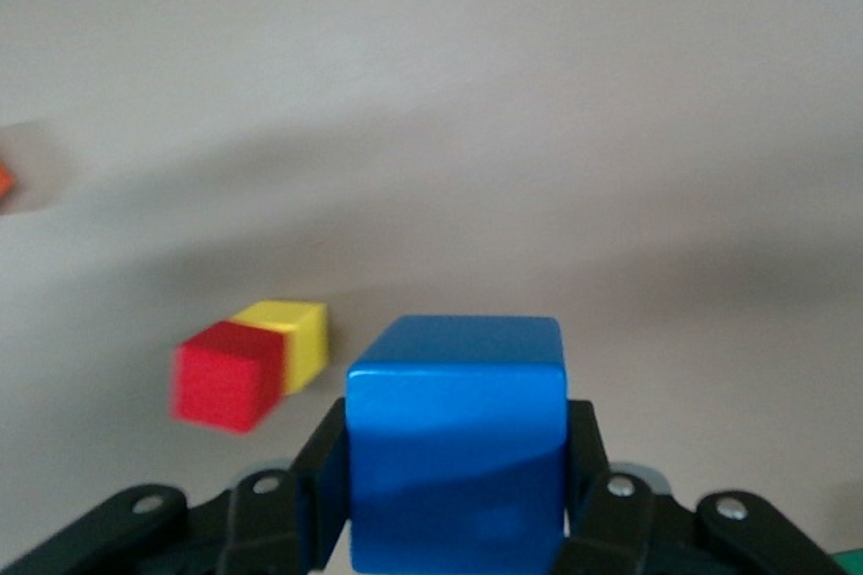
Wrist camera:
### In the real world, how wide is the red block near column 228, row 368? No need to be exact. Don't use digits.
Sixty-three millimetres

